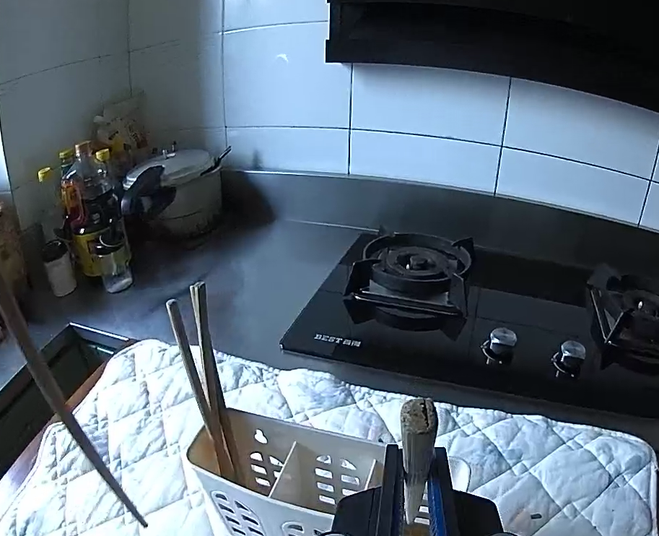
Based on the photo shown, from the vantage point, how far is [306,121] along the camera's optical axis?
989mm

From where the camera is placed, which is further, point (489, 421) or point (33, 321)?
point (33, 321)

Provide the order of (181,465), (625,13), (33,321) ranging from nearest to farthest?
(181,465) → (625,13) → (33,321)

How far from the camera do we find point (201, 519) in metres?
0.38

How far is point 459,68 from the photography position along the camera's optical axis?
75.5cm

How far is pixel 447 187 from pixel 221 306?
1.694 feet

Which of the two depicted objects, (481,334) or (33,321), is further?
(33,321)

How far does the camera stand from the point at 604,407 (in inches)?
19.52

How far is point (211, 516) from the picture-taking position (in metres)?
0.38

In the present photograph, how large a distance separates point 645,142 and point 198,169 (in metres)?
0.95

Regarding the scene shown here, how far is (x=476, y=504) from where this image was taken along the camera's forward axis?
0.08m

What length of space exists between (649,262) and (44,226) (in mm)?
1342

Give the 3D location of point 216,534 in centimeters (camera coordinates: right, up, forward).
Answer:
(-11.9, -24.5, 36.1)

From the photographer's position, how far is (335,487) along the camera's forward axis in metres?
0.32

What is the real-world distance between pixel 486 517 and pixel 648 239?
0.94 metres

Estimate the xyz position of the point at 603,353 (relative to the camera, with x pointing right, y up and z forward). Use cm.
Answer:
(42.8, -12.3, 59.5)

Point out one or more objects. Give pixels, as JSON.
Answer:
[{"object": "gas hob", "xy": [512, 320]}, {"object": "white slotted rack", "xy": [274, 479]}]

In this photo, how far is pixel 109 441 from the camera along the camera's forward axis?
472 mm
